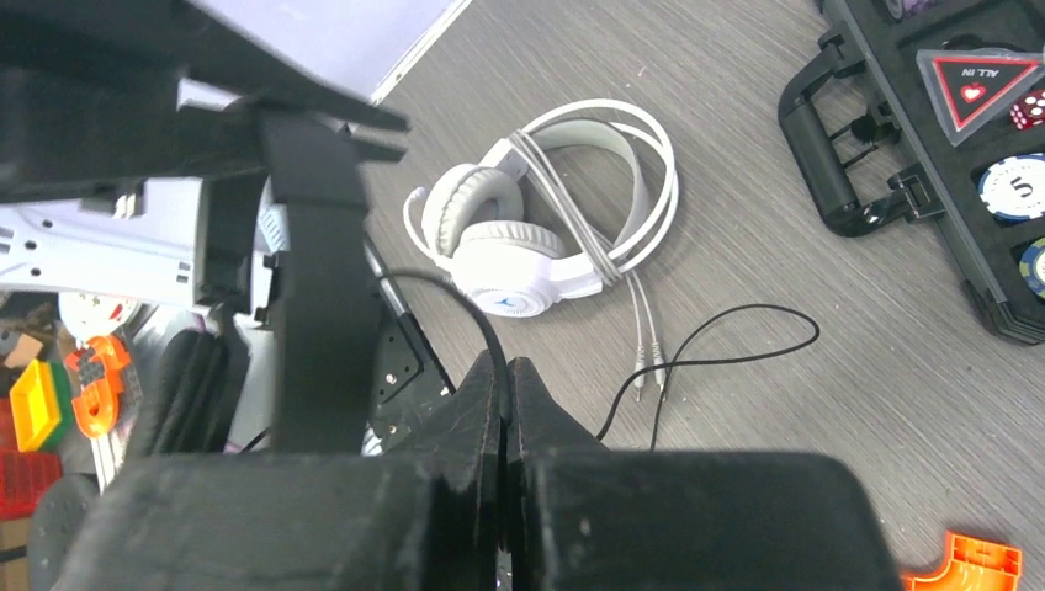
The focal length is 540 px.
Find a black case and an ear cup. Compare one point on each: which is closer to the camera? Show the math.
Black case: pixel (873, 43), depth: about 36.3 cm
Ear cup: pixel (473, 185), depth: about 45.5 cm
Depths: 36.3 < 45.5
Closer: black case
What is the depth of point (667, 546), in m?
0.03
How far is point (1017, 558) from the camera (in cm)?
30.8
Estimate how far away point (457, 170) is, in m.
0.47
